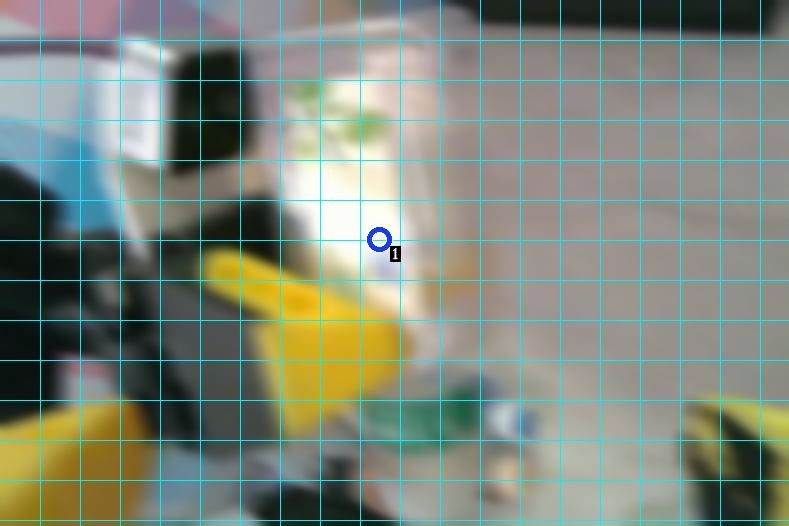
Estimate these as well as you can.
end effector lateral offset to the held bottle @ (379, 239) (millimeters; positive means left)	+8
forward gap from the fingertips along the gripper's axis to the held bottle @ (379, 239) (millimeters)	76
